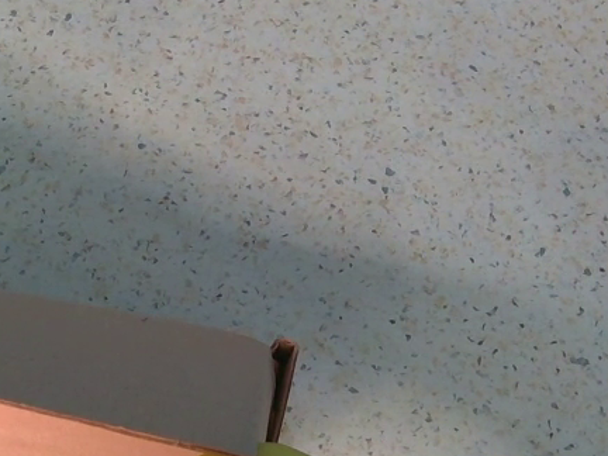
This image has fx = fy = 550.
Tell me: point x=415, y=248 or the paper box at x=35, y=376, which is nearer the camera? paper box at x=35, y=376
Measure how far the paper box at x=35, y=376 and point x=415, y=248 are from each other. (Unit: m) 0.175
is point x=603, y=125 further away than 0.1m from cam Yes.
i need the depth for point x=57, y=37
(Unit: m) 0.258
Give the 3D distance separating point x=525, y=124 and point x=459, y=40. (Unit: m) 0.052
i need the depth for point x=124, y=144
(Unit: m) 0.242
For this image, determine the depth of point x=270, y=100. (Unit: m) 0.257
